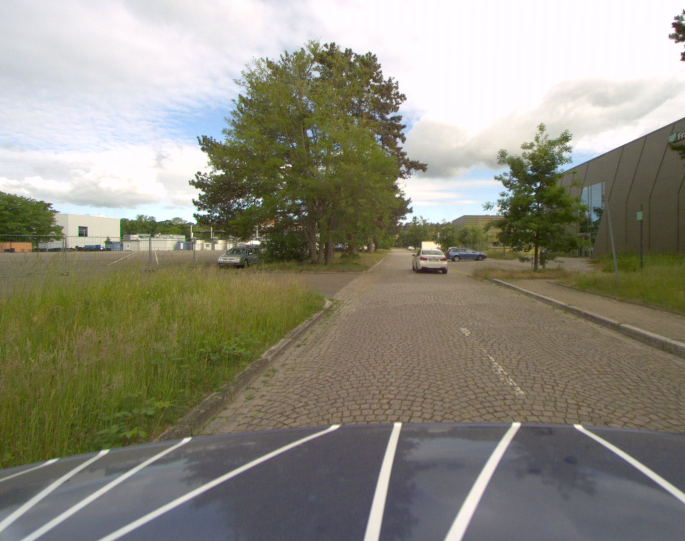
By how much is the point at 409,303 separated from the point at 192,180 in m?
23.7

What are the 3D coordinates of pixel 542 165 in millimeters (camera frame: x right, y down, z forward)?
(10164, -5315, 16142)

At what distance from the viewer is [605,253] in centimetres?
2493

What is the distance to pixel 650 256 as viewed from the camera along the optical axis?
20.0 meters

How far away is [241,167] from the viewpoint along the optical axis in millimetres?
23452

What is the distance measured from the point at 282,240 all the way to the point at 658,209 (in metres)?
26.9

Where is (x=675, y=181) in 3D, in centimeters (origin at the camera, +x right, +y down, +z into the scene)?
(2291, -606, 2047)

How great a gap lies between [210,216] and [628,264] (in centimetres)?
2755

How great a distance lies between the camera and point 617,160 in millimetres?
26645

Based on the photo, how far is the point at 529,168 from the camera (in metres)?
15.3

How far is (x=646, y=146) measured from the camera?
2319 cm

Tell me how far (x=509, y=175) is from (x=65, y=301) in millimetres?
18175

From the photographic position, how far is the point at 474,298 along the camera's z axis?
35.6ft

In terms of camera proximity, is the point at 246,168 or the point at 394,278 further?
the point at 246,168

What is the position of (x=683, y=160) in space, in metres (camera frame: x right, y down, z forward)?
(11.14, -3.55, 9.64)

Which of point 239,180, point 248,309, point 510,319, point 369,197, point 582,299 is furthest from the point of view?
point 239,180

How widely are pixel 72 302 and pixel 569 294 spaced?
1225 centimetres

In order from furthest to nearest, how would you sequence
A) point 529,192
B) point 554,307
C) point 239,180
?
point 239,180 > point 529,192 > point 554,307

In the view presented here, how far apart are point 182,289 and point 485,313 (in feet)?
23.2

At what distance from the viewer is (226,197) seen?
90.7 feet

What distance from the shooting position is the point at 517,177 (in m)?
16.3

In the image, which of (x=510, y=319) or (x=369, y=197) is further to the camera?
(x=369, y=197)
